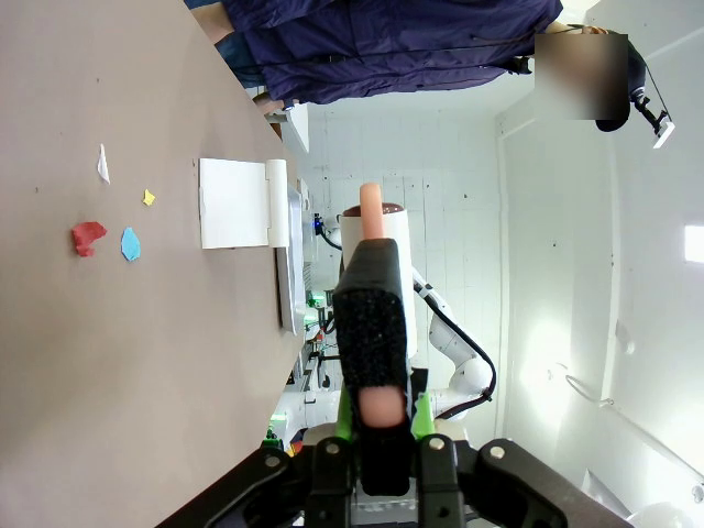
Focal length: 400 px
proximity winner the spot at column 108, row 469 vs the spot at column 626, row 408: the spot at column 108, row 469
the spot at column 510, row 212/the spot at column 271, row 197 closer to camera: the spot at column 271, row 197
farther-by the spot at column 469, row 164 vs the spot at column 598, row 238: 1.7 m
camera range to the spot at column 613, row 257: 2.2 m
